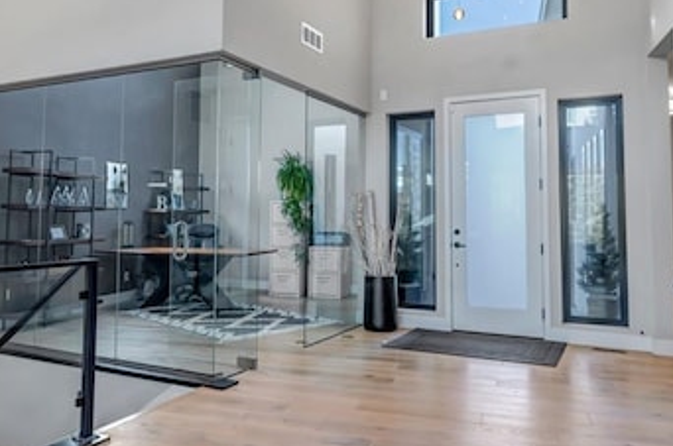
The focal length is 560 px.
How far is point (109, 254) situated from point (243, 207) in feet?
4.51

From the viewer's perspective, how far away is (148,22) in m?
4.12

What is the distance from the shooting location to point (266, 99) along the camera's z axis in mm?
4886

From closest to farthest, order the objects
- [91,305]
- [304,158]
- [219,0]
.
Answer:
[91,305] → [219,0] → [304,158]

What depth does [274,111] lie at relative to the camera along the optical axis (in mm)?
5145

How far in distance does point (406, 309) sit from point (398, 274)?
39 cm

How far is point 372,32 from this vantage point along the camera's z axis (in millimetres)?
6268

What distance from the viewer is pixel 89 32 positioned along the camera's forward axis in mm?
4482

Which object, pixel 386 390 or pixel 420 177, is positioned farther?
pixel 420 177

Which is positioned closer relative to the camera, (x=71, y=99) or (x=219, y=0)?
(x=219, y=0)

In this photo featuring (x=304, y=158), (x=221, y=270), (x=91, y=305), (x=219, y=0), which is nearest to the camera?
(x=91, y=305)

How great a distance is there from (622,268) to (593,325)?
1.97 feet

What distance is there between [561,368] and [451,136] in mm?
2511

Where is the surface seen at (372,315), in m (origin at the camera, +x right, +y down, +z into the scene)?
(0.38, 0.95, 5.93)

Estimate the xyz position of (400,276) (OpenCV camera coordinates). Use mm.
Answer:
(703, 568, 6217)

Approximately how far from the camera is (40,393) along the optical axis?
496 cm

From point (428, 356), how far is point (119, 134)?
3.32m

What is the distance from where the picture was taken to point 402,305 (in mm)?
6184

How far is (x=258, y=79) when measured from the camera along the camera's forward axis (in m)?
4.47

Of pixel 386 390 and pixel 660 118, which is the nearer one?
pixel 386 390

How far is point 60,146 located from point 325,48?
107 inches

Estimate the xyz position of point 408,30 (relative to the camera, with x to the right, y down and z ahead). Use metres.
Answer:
(0.80, -2.16, 6.08)

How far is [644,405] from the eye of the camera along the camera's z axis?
12.0ft
